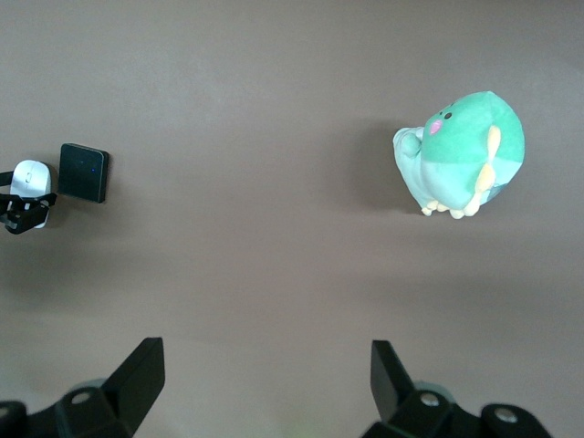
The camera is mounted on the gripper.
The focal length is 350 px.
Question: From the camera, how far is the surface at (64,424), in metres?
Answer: 0.095 m

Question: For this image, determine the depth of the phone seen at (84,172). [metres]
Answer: 0.565 m

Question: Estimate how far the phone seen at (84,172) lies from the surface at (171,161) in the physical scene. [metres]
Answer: 0.142 m

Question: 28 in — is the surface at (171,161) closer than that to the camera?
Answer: yes

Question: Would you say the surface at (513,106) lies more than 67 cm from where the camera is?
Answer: no

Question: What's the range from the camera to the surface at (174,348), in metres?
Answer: 0.631 m

